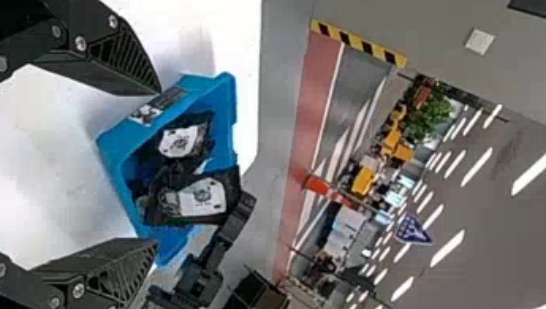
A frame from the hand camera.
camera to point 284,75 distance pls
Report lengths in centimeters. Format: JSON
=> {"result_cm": 282.9}
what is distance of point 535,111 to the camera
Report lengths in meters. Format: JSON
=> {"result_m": 2.174}
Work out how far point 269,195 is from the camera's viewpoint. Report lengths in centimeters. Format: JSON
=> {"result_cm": 406.0}
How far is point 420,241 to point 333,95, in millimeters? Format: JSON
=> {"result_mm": 2206}
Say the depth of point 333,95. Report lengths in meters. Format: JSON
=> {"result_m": 4.300}
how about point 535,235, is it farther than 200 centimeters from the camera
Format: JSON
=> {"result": true}
